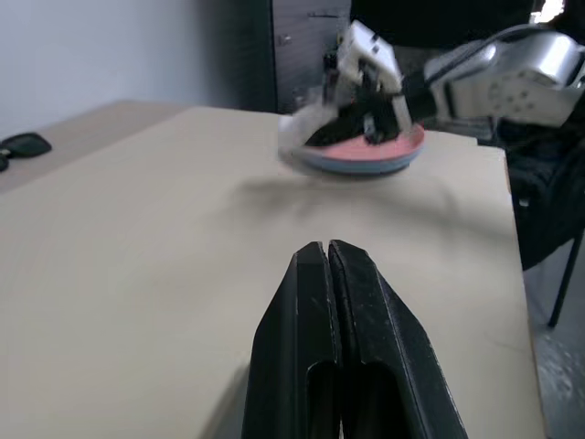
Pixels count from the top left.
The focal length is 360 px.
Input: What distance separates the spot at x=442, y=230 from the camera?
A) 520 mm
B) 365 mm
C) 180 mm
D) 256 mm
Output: B
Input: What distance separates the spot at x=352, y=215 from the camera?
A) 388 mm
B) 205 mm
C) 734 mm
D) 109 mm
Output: A
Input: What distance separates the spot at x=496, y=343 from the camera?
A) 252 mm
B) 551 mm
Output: A
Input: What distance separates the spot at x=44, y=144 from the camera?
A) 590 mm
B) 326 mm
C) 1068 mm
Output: A
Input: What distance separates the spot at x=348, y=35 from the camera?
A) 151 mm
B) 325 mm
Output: B
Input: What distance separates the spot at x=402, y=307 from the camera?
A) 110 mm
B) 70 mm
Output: B
